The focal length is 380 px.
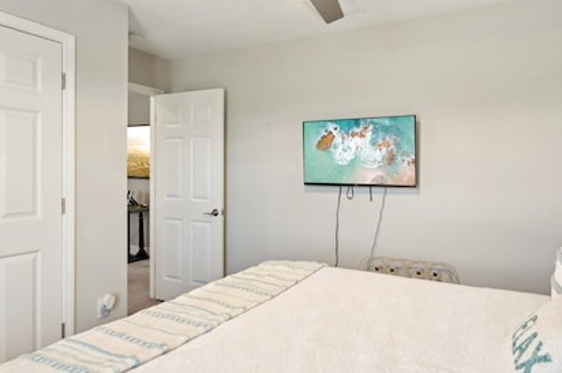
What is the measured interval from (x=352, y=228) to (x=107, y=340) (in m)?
2.12

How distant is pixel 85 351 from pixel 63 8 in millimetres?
2106

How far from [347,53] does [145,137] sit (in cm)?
384

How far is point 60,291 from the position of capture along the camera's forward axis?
252cm

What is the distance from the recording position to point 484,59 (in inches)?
103

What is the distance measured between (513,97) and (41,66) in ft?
9.99

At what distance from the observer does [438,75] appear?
2773mm

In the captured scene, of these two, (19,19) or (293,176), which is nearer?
(19,19)

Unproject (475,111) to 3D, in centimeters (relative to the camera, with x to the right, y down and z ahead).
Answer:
(142, -55, 266)

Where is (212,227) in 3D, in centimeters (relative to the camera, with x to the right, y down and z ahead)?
(-64, 38, 369)

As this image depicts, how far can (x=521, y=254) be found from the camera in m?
2.53

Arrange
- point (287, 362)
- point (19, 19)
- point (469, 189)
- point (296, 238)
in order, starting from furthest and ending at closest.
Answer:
point (296, 238) > point (469, 189) > point (19, 19) > point (287, 362)

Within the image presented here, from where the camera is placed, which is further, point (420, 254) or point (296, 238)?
point (296, 238)

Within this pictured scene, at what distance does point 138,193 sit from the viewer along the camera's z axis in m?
6.06

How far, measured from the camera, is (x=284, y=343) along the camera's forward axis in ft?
4.61

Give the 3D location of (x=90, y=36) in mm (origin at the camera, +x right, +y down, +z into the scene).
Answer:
(-1246, -997, 2594)

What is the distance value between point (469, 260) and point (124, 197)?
254cm

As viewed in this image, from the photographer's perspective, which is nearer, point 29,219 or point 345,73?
point 29,219

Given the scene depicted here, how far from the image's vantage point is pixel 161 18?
9.77 feet

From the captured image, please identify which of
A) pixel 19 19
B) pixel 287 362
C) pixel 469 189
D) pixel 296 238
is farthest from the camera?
pixel 296 238

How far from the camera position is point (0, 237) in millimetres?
2230

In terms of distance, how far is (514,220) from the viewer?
2549mm

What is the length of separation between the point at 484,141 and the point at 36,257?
3017 mm
